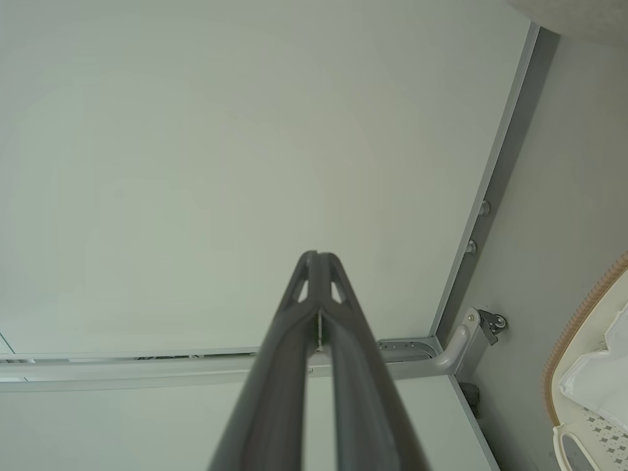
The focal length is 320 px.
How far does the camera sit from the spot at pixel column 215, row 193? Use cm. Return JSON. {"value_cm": 64.3}
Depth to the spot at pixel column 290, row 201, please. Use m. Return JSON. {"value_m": 0.671}
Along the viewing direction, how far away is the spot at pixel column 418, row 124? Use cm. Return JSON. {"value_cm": 60.6}
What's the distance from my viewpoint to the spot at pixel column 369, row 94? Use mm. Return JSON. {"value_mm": 571}
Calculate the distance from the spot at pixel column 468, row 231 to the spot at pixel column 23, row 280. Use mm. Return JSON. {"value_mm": 1025}
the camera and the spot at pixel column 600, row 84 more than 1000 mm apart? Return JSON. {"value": false}
